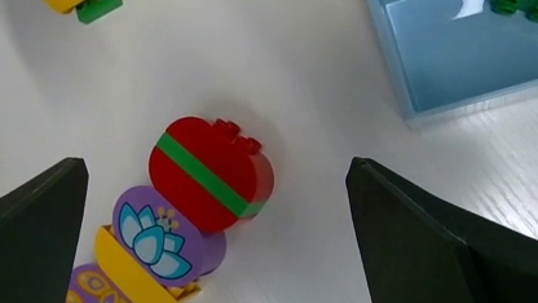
The light blue bin at (458, 58) would fall on which page of a book spread, right or left, if the image is printed as-is?
=> right
Scanning sideways across the image, starting from which edge, left or right, would the light blue bin at (458, 58) turn up sooner?
=> right
